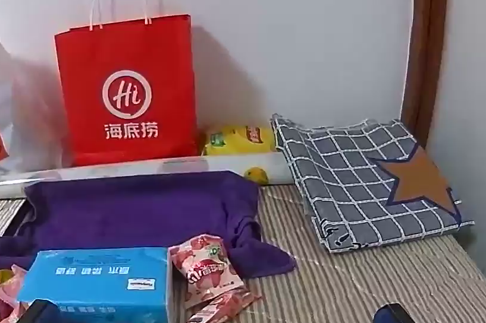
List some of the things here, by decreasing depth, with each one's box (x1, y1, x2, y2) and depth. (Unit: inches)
yellow snack packet: [203, 125, 275, 155]; 26.2 in
grey checkered cloth: [272, 115, 472, 252]; 22.2 in
red snack packet: [169, 234, 244, 308]; 15.2 in

